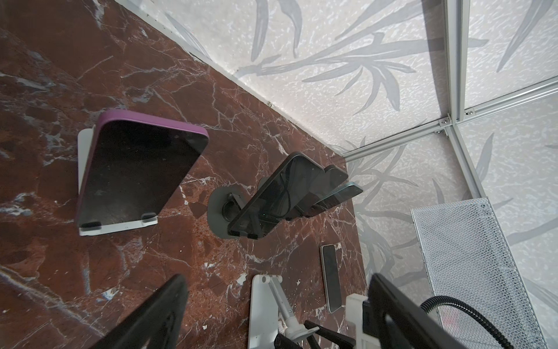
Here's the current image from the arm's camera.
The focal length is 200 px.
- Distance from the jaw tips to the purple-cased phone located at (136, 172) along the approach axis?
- Estimated 3 inches.
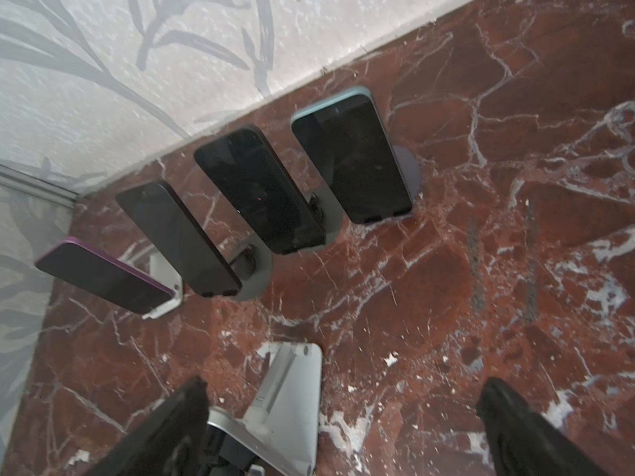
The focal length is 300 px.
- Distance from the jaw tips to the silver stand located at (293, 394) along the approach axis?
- Estimated 5 inches.
